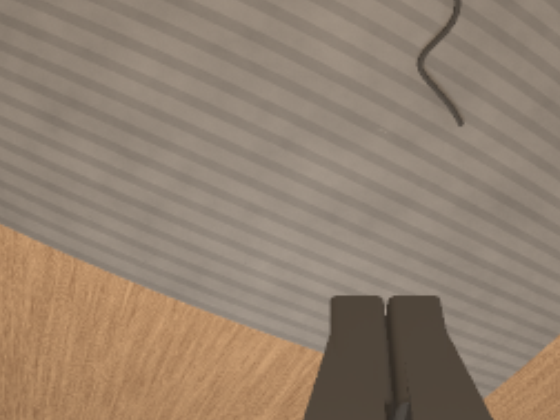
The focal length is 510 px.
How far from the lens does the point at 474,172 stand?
1.272 ft

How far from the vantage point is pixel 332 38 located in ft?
1.11

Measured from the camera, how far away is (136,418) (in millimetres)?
1902

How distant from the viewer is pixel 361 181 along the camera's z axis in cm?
40.2

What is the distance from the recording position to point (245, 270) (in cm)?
46.5

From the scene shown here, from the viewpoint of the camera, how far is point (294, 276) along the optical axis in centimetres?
46.5
